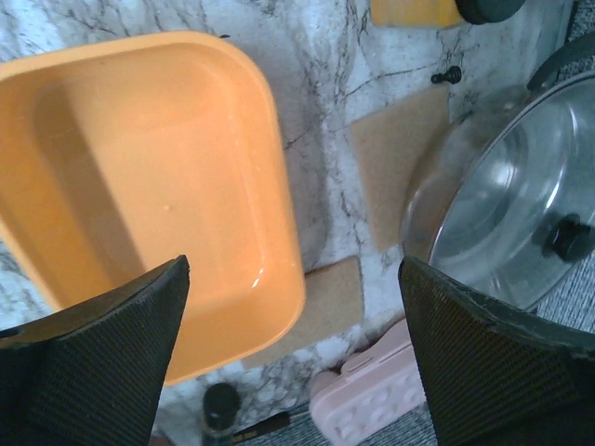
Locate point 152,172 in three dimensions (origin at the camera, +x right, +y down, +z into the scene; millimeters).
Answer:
(-111, -40, 273)

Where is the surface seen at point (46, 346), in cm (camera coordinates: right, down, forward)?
(-4.8, 2.3, 6.8)

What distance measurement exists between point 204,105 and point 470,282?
36.4 cm

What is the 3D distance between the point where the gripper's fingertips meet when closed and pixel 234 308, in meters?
0.211

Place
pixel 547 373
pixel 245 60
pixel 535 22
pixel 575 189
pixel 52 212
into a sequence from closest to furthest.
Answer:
pixel 547 373 < pixel 245 60 < pixel 52 212 < pixel 535 22 < pixel 575 189

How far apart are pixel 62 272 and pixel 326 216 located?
0.717 ft

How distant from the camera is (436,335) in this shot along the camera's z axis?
0.109 metres

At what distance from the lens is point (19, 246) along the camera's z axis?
0.201 meters

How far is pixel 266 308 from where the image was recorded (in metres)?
0.330

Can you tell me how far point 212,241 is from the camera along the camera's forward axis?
31.9 cm

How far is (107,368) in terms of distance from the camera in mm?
87

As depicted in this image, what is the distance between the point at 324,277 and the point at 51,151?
263 mm

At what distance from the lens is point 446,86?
0.328 meters

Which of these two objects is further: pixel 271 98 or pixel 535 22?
pixel 535 22

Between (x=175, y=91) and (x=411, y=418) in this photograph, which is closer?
(x=175, y=91)

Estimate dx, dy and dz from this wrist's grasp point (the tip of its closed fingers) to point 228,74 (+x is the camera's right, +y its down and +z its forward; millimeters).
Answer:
(-44, -122, 103)

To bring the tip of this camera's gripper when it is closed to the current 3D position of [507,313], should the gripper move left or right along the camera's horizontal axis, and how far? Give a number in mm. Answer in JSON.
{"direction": "right", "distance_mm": 56}

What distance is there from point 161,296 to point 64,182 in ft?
0.613

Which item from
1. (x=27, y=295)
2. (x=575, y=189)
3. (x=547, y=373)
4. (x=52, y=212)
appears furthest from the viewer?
(x=575, y=189)

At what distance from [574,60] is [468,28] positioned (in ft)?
0.310

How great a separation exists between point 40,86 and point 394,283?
381mm

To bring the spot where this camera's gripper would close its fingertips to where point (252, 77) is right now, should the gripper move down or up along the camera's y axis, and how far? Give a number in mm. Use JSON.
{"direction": "up", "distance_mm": 101}

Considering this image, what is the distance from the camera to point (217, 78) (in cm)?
25.8

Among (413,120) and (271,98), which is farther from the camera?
(413,120)

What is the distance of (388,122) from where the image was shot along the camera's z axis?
1.042ft

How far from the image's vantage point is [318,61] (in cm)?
27.9

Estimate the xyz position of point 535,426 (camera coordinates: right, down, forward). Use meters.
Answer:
(0.043, 0.037, 0.066)
